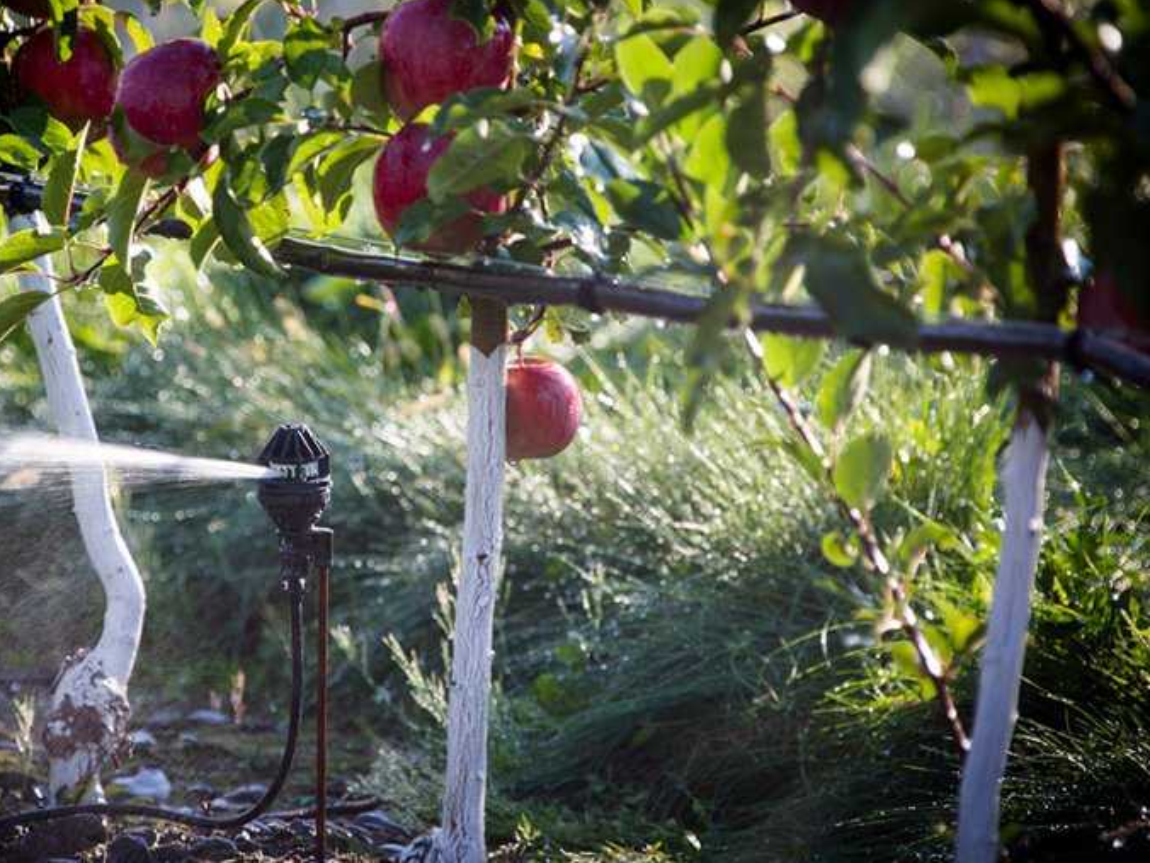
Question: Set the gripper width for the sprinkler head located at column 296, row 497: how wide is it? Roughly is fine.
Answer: 5 centimeters

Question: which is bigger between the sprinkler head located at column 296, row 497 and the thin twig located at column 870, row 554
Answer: the thin twig

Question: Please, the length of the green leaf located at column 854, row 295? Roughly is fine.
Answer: 7 centimeters

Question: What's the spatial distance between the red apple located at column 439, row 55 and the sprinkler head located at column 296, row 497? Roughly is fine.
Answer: 33 centimeters

